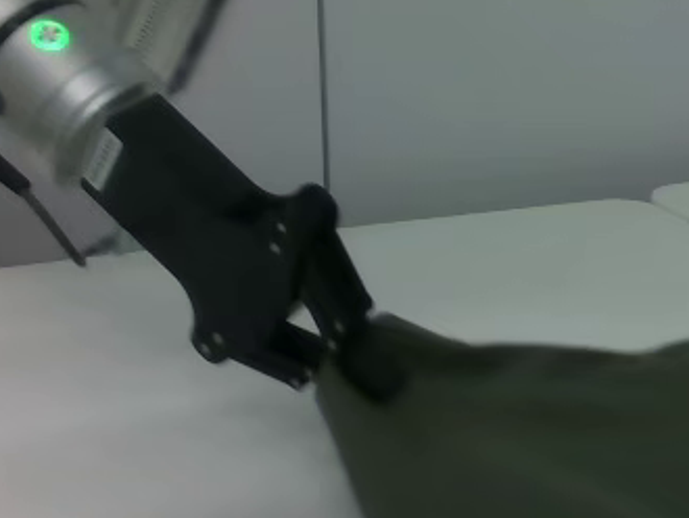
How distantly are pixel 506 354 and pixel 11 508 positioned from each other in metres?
0.213

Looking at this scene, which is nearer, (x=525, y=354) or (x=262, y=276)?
(x=262, y=276)

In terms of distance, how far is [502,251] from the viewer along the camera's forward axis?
0.736m

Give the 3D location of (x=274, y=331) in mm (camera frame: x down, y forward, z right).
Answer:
(27, 485, -26)

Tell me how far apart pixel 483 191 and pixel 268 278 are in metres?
0.432

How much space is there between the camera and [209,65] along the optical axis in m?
0.805

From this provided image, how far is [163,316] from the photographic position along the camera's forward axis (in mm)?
663

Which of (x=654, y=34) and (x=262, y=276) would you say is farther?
(x=654, y=34)

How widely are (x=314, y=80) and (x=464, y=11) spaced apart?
111 millimetres

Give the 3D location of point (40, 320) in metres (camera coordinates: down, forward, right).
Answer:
(0.030, 0.662, -0.152)

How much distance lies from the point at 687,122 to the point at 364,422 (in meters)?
0.491

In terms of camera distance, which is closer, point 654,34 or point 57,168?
point 57,168

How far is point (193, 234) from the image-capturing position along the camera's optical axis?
0.473m

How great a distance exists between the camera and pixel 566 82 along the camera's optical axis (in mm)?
866

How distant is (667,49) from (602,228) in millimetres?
180

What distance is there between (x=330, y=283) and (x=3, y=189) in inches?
14.77

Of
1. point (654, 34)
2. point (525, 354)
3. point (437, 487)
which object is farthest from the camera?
point (654, 34)

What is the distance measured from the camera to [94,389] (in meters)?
0.584

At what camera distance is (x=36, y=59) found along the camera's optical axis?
18.62 inches

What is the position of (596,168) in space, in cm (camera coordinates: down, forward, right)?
(-6.5, 89.5, 18.0)

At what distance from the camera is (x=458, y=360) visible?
55.3 centimetres

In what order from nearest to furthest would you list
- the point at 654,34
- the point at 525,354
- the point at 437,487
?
the point at 437,487, the point at 525,354, the point at 654,34

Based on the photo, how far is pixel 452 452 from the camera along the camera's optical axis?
0.485 metres
